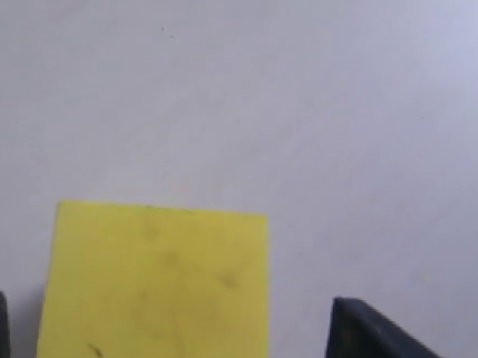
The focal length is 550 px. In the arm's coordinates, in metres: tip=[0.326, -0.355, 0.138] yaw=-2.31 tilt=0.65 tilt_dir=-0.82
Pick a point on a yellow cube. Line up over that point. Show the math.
Yellow cube: pixel (154, 347)
Spot straight below the gripper: (169, 338)
Error right in the image ~ -0.004 m
Error up in the image ~ -0.002 m
Image right, in the arm's axes = (cos(yaw), sin(yaw)) = (cos(-2.31), sin(-2.31)) = (-0.674, -0.739)
Image up, in the arm's axes = (-sin(yaw), cos(yaw)) = (0.739, -0.674)
Move = error right * image right + error up * image up = -0.004 * (-0.674, -0.739) + (-0.002) * (0.739, -0.674) = (0.001, 0.004) m
Target = tip + move = (0.326, -0.355) + (0.001, 0.004) = (0.327, -0.351) m
Length of the move = sqrt(0.001**2 + 0.004**2) = 0.004 m
Lined up already (within 0.02 m)? 0.004 < 0.02, so yes
